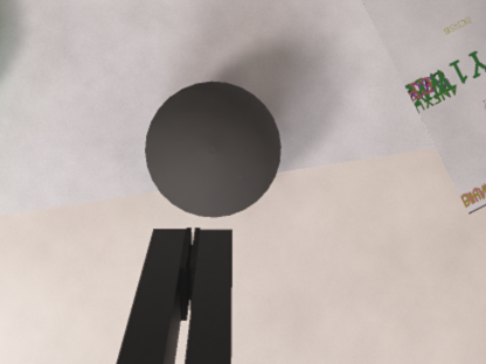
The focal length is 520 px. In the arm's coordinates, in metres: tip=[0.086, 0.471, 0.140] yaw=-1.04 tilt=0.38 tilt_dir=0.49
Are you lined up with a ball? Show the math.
Ball: at (213, 149)
Where the gripper would land: (205, 207)
Offset right in the picture: about 0.004 m
Offset up in the picture: about 0.026 m
Picture right, in the arm's axes = (cos(yaw), sin(yaw)) = (cos(-1.04), sin(-1.04)) = (0.506, -0.862)
Picture up, in the arm's axes = (-sin(yaw), cos(yaw)) = (0.862, 0.506)
Move = offset right * picture right + offset up * picture up = 0.004 * (0.506, -0.862) + 0.026 * (0.862, 0.506) = (0.024, 0.010) m
New position = tip + move = (0.086, 0.471) + (0.024, 0.010) = (0.110, 0.481) m
Length of the move = sqrt(0.024^2 + 0.010^2) = 0.026 m
Lined up (within 0.02 m)? 0.026 >= 0.02, so no
